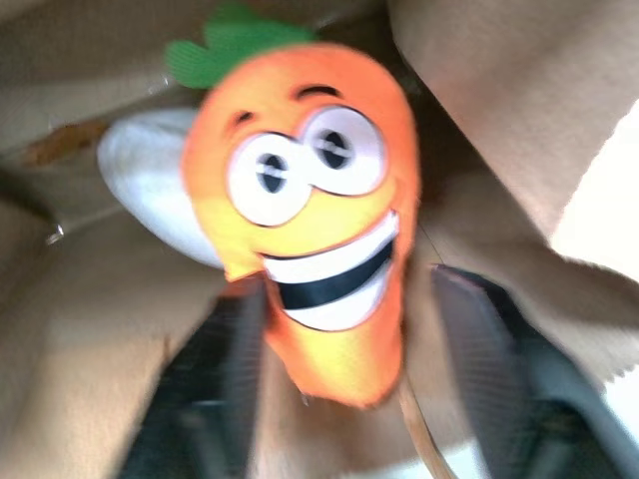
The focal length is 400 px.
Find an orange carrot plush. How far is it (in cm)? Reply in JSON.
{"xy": [311, 221], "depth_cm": 10.0}
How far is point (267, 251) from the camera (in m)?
0.104
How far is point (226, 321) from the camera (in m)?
0.078
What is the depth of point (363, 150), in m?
0.100
